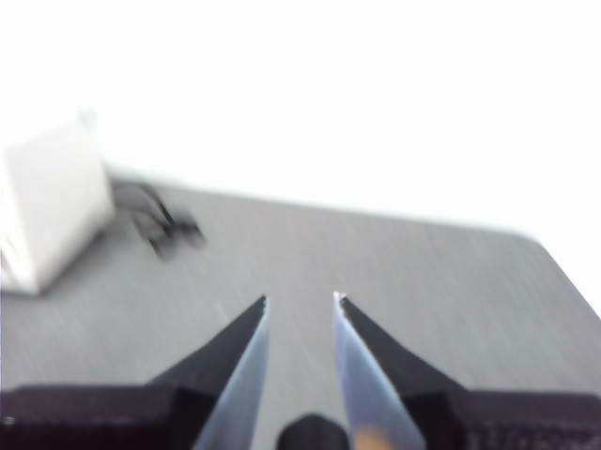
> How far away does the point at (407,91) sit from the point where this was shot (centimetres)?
71.0 centimetres.
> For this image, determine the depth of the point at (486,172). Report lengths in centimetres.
77.0 centimetres.
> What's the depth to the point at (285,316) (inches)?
21.3 inches.
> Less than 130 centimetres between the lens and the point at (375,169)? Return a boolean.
True
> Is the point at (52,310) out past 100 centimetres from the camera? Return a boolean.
False
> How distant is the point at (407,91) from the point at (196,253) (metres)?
0.433 metres.
